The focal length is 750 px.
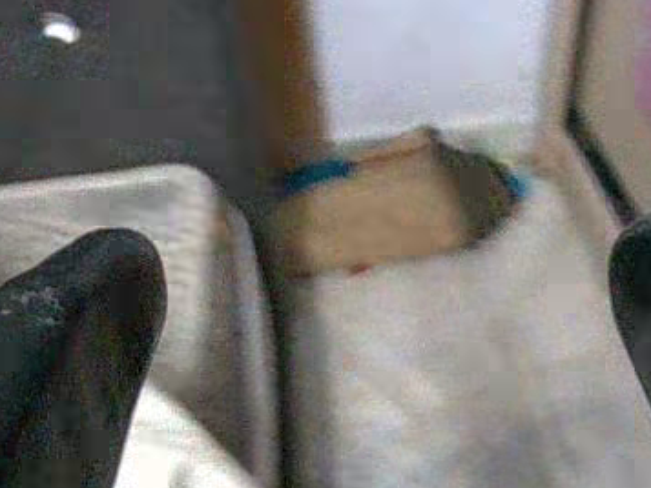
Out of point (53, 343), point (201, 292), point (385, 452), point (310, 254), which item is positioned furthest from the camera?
point (310, 254)

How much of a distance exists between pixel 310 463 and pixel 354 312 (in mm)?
215

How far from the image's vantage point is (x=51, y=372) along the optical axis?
6.8 centimetres

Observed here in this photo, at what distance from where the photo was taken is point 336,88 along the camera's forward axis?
1.08 metres

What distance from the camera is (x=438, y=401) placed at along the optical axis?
89.6 cm

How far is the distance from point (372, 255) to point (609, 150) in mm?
344

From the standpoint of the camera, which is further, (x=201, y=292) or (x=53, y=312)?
(x=201, y=292)

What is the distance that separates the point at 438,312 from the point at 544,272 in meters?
0.17

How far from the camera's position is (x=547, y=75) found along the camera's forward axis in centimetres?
109.0

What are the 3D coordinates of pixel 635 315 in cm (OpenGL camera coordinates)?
(3.9, -0.9, -9.2)

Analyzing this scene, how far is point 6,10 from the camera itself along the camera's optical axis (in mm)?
570

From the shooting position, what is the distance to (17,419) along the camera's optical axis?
0.06 m

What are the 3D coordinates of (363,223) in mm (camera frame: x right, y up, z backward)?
(53, 29, -1024)

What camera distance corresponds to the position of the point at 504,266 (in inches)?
40.77

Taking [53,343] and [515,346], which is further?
[515,346]

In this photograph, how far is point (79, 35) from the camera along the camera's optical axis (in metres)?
0.59

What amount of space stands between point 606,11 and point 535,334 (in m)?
0.42

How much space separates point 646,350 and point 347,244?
93.1cm

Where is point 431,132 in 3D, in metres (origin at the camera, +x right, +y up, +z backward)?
(0.161, 0.170, -1.120)

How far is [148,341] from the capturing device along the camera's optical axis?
9.6cm

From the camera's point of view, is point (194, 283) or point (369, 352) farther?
point (369, 352)

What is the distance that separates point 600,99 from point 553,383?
0.38 metres

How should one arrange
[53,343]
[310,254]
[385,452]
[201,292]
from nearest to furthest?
1. [53,343]
2. [201,292]
3. [385,452]
4. [310,254]
